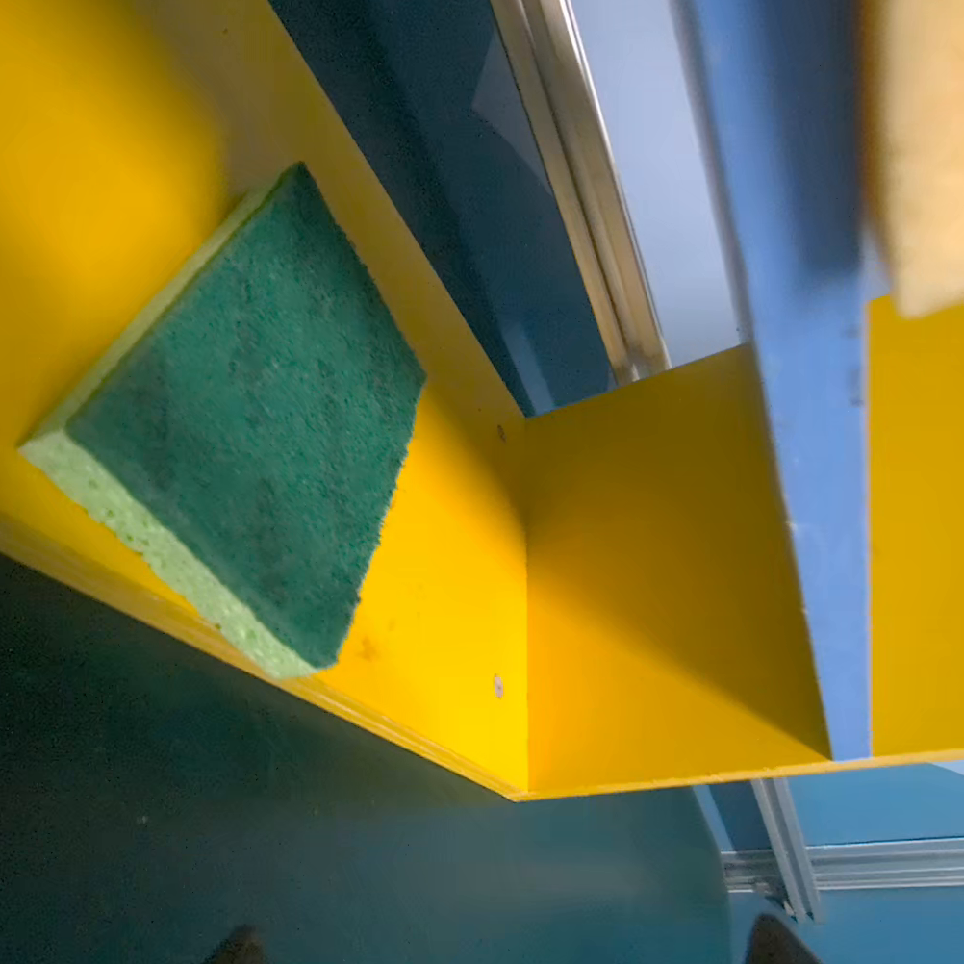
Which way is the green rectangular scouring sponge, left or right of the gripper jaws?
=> left
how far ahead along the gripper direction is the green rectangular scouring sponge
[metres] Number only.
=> 0.076
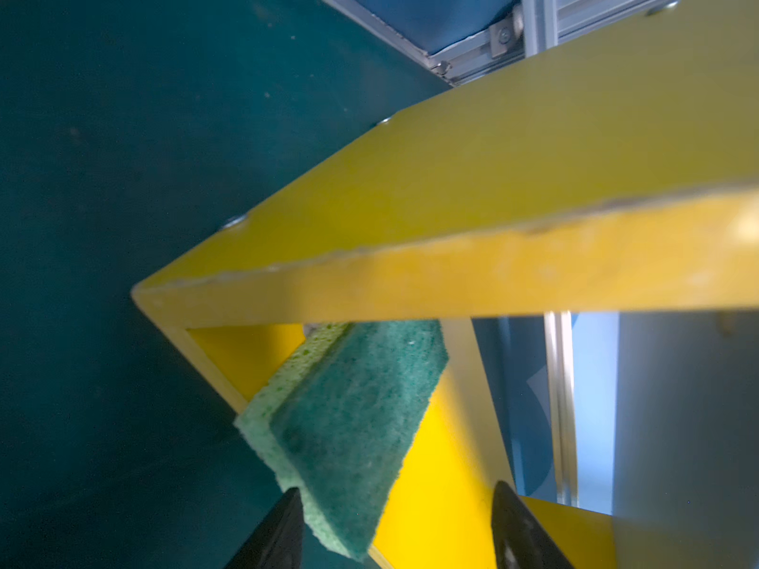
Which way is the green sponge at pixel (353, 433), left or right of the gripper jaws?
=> left
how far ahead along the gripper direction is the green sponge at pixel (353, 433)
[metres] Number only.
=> 0.027
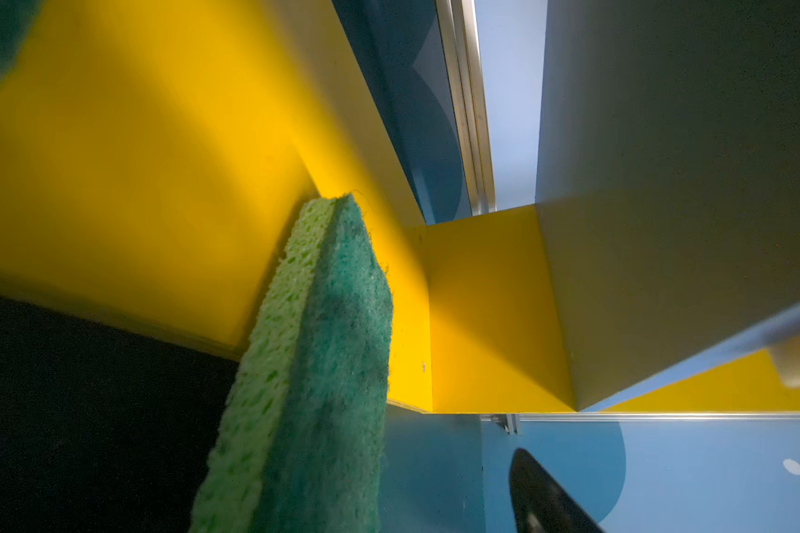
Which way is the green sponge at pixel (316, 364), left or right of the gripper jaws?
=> left
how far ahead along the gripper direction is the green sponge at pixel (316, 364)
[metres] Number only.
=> 0.009
